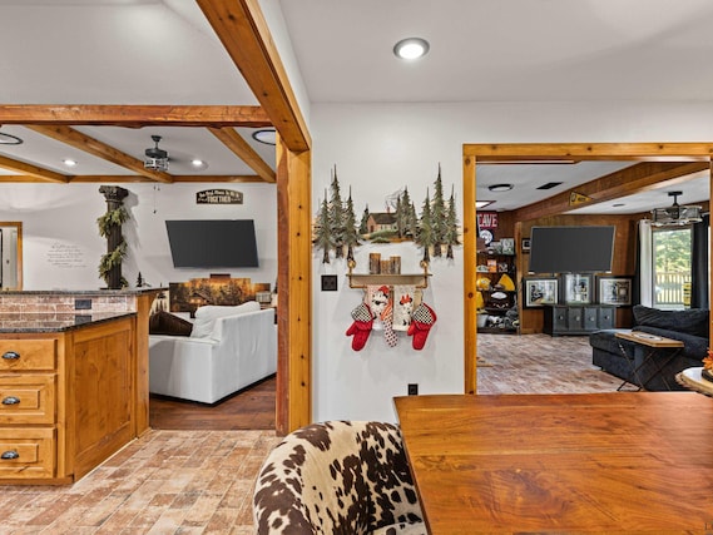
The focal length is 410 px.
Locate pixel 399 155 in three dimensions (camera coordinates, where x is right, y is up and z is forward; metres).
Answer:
(0.31, 0.81, 3.00)

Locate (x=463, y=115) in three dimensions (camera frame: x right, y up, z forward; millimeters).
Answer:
(775, 1102, 3003)

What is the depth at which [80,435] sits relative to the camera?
8.22ft

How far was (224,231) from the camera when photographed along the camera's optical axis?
6.11m

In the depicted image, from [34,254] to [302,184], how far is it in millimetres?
5599

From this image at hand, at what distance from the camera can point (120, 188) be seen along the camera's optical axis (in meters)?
6.13

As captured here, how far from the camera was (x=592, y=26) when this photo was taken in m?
2.08

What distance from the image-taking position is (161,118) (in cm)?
290

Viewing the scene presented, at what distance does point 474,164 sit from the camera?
302 centimetres

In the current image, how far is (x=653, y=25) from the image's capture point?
2062 mm

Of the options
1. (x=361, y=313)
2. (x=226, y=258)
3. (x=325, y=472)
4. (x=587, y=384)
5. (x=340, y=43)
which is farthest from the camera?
(x=226, y=258)

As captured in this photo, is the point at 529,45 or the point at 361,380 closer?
the point at 529,45

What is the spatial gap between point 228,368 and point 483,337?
17.7ft

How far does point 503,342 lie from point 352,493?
687cm

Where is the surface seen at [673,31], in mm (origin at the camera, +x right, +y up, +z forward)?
(1633, 1213, 2115)

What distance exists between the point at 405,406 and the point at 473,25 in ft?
6.11

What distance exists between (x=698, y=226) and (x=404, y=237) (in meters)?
6.74

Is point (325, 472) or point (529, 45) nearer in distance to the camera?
point (325, 472)

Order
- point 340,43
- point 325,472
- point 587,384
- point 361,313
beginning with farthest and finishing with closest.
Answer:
point 587,384 > point 361,313 > point 340,43 > point 325,472

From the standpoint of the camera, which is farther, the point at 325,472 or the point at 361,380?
the point at 361,380

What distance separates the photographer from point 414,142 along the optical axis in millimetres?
2998

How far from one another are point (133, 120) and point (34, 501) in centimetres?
240

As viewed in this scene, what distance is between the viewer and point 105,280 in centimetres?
610
